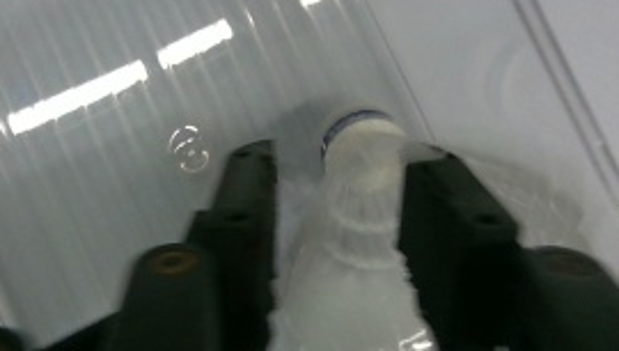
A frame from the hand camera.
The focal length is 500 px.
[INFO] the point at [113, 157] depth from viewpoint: 16.3 cm
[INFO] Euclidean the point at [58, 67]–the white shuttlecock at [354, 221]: 11.1 cm
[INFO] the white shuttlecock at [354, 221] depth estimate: 16.8 cm
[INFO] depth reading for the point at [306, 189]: 17.0 cm
